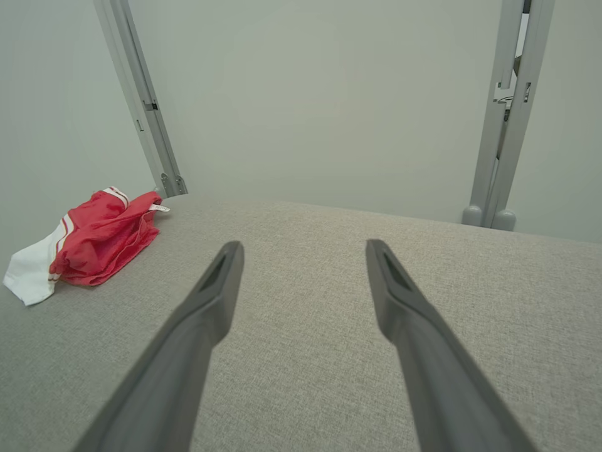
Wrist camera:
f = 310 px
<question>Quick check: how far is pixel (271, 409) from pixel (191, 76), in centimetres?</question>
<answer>approx. 95.7 centimetres</answer>
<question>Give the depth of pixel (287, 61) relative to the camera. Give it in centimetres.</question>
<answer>approx. 76.3 centimetres</answer>
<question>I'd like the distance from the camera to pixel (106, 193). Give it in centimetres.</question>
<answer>approx. 47.6 centimetres</answer>
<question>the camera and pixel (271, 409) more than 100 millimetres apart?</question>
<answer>yes</answer>
